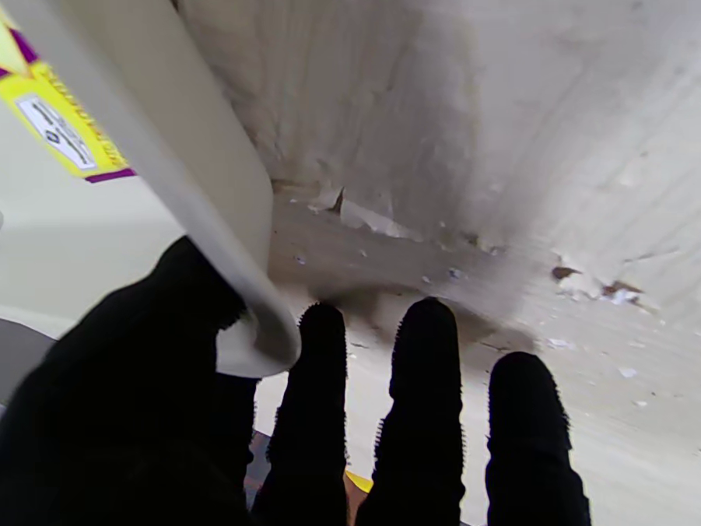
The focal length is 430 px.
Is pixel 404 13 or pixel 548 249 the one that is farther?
pixel 548 249

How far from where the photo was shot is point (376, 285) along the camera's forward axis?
128 mm

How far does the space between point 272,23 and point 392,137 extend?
31mm

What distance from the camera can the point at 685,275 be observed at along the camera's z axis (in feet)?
0.315

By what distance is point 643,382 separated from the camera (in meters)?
0.129

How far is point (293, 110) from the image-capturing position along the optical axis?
89 millimetres

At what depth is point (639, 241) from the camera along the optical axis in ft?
0.305

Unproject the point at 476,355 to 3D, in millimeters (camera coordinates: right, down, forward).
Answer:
(40, 30, 144)

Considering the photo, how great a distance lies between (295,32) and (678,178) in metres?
0.071

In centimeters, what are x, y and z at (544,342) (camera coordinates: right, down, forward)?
(5.4, 2.3, 12.8)

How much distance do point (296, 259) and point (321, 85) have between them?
58 millimetres

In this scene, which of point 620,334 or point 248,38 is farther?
point 620,334

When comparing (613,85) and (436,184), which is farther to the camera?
(436,184)

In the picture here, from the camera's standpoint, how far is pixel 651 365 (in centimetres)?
12.2

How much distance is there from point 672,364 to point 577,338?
0.023 m

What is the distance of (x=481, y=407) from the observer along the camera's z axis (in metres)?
0.174

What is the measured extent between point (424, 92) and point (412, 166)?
0.055 feet

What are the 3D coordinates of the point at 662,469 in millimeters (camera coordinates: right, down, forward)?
(112, 75, 167)

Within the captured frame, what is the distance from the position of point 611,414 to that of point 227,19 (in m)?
0.158

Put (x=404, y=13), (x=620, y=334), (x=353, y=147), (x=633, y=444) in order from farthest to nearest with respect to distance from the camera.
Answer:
(x=633, y=444) > (x=620, y=334) > (x=353, y=147) > (x=404, y=13)

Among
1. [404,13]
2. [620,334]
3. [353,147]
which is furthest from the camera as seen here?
[620,334]

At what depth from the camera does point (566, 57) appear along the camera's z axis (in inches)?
2.76

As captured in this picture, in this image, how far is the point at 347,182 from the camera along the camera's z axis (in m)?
0.100
